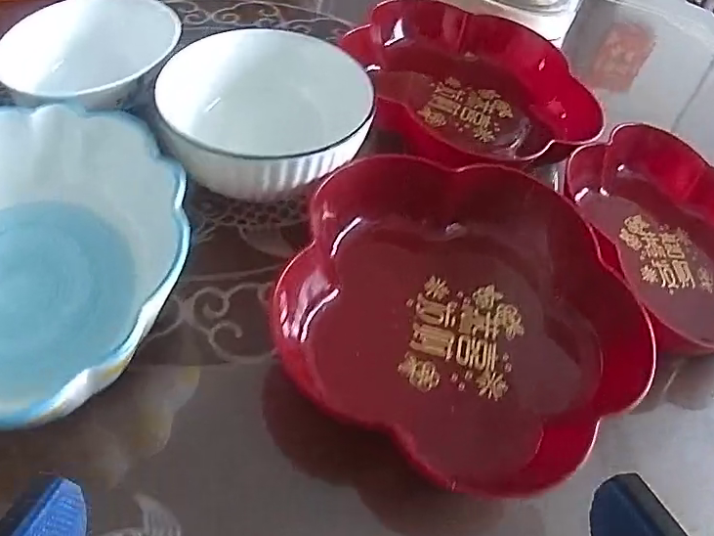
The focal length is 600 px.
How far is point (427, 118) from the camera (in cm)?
37.2
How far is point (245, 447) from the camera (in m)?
0.245
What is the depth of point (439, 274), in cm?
30.1
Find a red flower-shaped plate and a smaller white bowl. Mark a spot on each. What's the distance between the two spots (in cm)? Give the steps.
Red flower-shaped plate: at (453, 314), depth ≈ 29.0 cm
Smaller white bowl: at (258, 111), depth ≈ 32.0 cm
Offset across the image ≈ 15.0 cm
Depth offset = 32.0 - 29.0 = 3.0 cm
Straight-line distance = √(offset across the image² + depth offset²) = √(15.0² + 3.0²) = 15.3 cm
